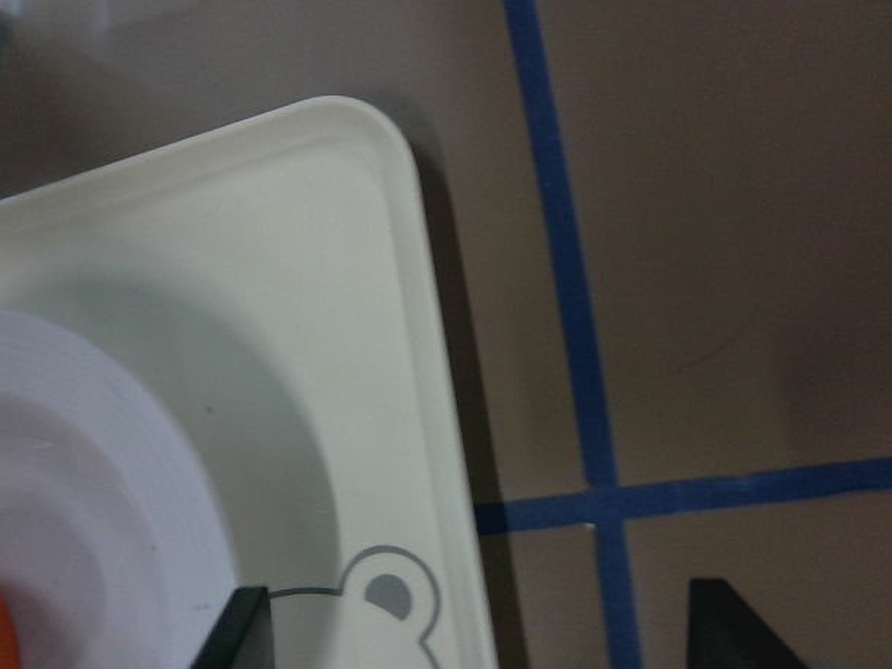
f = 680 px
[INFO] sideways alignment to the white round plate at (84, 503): Left by 0.143 meters
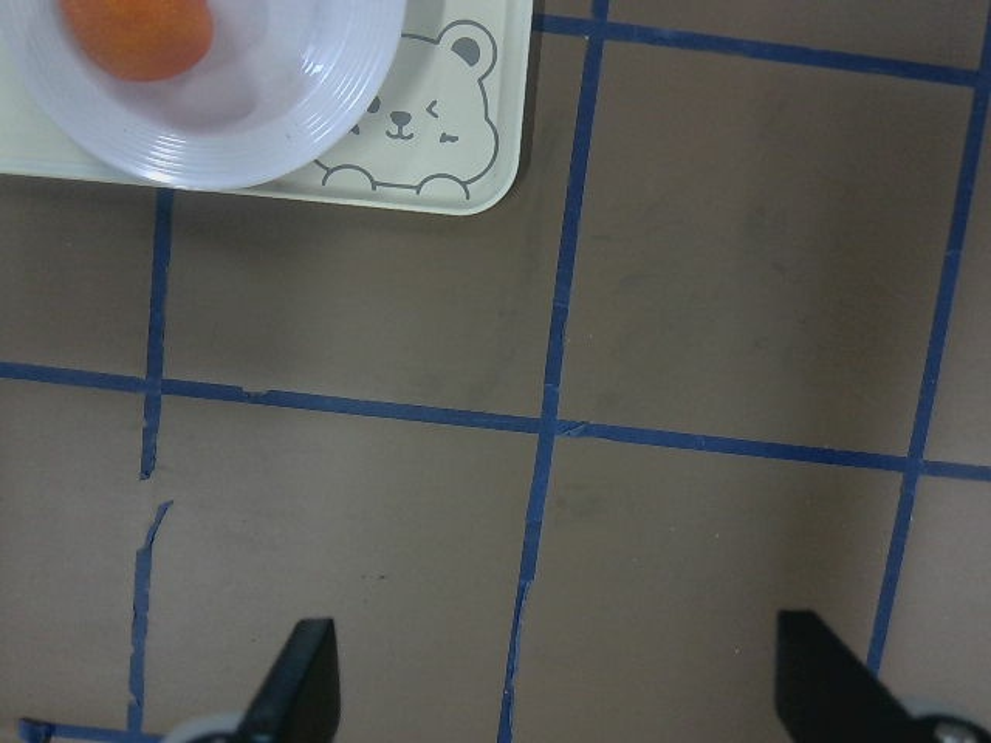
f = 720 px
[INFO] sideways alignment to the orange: Left by 0.201 meters
